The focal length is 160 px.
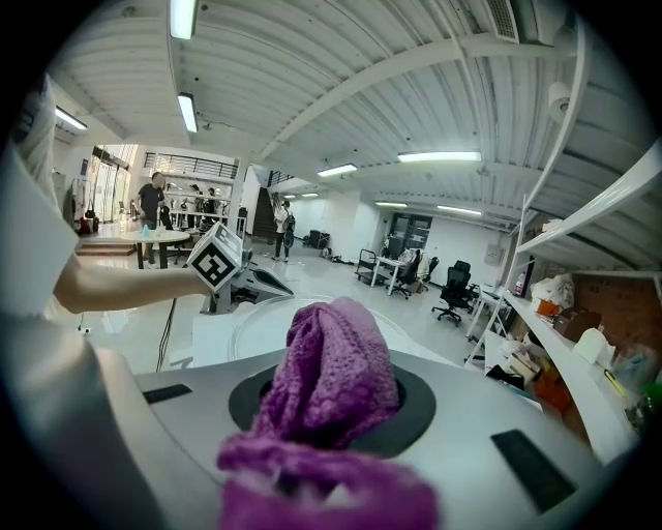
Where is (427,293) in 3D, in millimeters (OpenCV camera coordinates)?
(2713, 774, 4176)

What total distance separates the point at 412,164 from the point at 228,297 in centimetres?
368.2

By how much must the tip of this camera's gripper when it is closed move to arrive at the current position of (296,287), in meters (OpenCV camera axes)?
(-0.726, 0.326, 2.766)

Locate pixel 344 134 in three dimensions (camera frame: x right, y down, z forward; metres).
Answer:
(0.169, -2.354, 2.270)

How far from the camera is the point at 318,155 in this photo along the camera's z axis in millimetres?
3269

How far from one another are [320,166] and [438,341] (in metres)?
4.72

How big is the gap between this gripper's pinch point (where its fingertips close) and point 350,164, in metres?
3.37

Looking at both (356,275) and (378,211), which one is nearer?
(356,275)

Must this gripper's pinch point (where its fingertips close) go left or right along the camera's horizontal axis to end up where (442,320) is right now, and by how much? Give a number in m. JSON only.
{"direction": "right", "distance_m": 2.076}

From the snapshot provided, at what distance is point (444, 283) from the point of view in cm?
496.9

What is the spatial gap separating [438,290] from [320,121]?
5592mm

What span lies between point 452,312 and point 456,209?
8.840 ft

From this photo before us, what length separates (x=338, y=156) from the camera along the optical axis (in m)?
3.18

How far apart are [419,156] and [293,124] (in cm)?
211.1

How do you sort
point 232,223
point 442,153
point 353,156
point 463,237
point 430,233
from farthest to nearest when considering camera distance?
point 430,233, point 463,237, point 232,223, point 353,156, point 442,153

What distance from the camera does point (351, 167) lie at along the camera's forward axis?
2808 millimetres

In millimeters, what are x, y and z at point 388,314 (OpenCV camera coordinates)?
(922, 818, 2579)

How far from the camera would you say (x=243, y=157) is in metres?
3.34

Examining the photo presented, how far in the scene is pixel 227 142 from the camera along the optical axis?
2.83m

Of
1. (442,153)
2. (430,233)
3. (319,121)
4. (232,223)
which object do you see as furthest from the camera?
(430,233)

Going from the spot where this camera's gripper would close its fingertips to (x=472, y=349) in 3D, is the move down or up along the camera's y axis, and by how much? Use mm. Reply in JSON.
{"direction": "down", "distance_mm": 1178}

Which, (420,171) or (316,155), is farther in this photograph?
(316,155)

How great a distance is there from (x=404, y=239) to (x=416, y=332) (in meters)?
4.51

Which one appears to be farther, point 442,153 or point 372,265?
point 372,265

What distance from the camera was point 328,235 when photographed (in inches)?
240.07

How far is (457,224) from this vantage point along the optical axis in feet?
14.96

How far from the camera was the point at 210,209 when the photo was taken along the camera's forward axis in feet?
11.73
